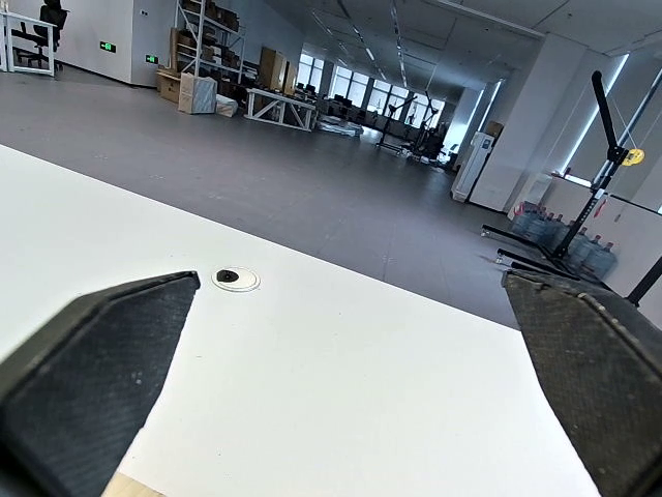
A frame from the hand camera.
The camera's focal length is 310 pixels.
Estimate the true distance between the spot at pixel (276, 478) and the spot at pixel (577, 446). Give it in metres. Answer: approx. 0.213 metres
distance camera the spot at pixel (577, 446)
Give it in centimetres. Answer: approx. 6.8 centimetres
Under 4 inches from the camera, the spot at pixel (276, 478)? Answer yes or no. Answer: no
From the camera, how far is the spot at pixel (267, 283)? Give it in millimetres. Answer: approx. 420 millimetres
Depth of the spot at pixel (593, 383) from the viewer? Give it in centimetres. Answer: approx. 6.3 centimetres
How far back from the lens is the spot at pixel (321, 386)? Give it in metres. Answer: approx. 0.299 metres
